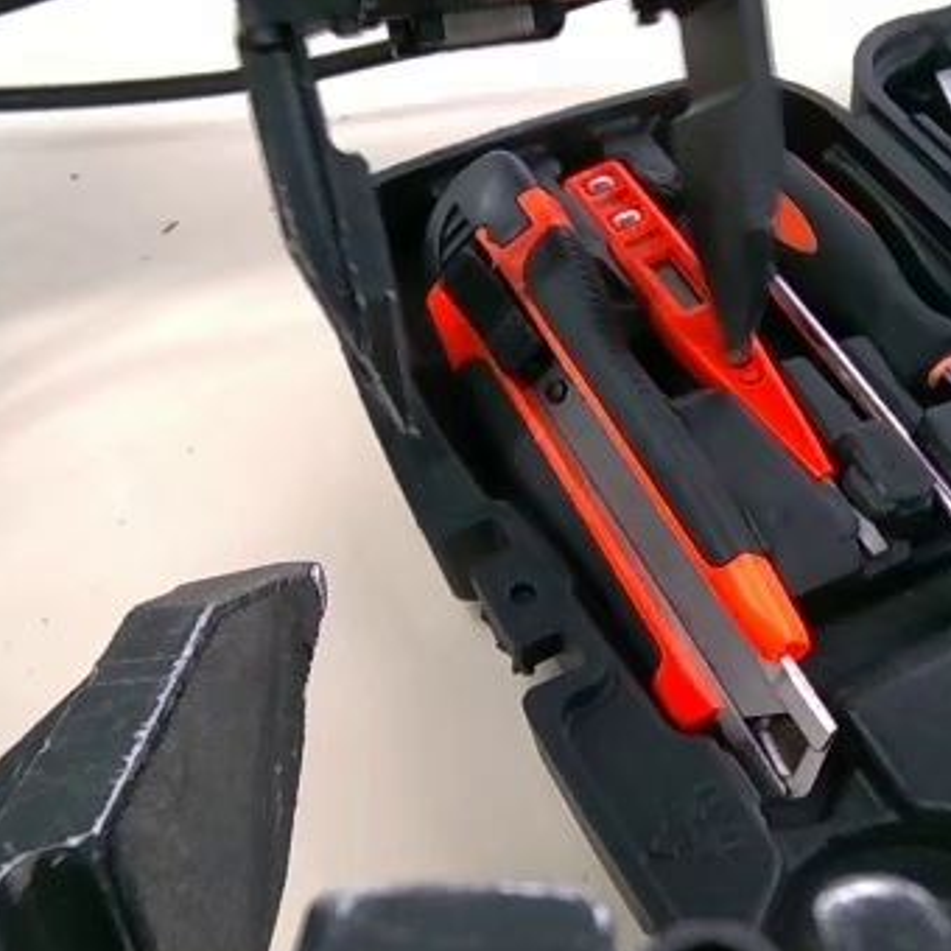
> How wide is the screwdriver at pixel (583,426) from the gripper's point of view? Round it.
My estimate is 3 cm.
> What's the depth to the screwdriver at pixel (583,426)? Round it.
Around 22 cm.
